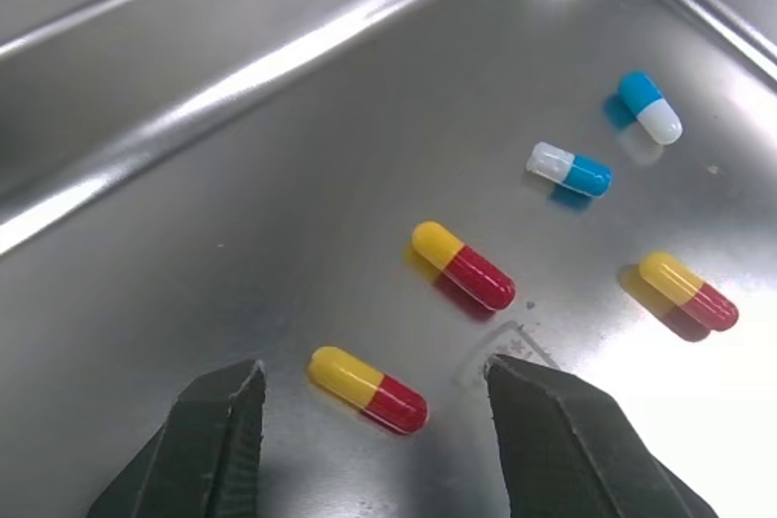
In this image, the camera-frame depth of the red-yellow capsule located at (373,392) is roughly 4.3 in.
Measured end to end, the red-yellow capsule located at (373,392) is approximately 0.9 in.
